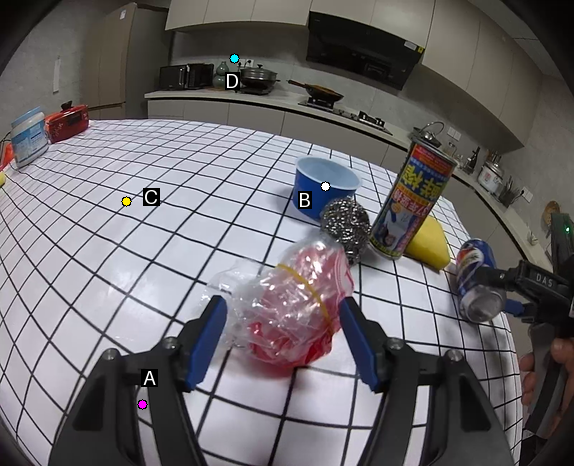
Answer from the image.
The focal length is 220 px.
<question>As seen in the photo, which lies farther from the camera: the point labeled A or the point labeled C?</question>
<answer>The point labeled C is further.</answer>
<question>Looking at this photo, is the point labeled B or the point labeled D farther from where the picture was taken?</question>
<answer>That's the point labeled D.</answer>
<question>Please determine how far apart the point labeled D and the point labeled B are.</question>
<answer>roughly 2.222 meters</answer>
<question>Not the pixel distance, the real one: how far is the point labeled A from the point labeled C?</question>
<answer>The distance is about 0.228 meters.</answer>
